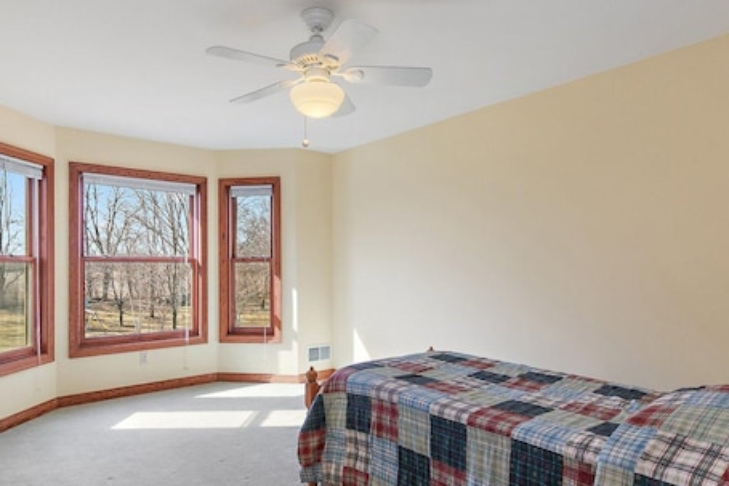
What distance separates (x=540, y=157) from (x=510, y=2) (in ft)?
4.81

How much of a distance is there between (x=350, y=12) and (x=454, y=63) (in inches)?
35.9

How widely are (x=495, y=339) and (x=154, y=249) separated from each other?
333 cm

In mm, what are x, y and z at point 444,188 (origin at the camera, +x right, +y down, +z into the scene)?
(669, -459, 4451)

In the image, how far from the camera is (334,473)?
2551 mm

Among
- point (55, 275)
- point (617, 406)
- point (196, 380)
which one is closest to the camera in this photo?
point (617, 406)

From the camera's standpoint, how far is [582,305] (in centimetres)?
350

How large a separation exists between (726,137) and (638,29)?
755mm

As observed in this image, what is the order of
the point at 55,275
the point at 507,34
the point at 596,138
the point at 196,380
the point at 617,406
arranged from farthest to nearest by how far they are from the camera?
the point at 196,380, the point at 55,275, the point at 596,138, the point at 507,34, the point at 617,406

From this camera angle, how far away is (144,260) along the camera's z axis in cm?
486

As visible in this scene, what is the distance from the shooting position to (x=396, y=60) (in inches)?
123

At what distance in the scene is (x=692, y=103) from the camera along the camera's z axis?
10.1ft

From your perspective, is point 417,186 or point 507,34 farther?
point 417,186

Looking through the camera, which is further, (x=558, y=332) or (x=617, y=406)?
(x=558, y=332)

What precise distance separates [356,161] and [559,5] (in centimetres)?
297

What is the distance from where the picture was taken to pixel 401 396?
2354 mm

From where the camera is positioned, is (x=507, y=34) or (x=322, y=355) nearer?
(x=507, y=34)

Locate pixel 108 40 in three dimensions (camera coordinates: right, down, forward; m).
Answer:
(-1.41, -1.11, 2.71)

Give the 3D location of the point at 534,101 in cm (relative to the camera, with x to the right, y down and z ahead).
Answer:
(120, -100, 381)

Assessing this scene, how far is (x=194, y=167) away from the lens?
17.0 ft

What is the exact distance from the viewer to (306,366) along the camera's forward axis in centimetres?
534

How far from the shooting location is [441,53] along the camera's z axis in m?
3.08

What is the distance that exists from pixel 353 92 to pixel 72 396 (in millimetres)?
3594
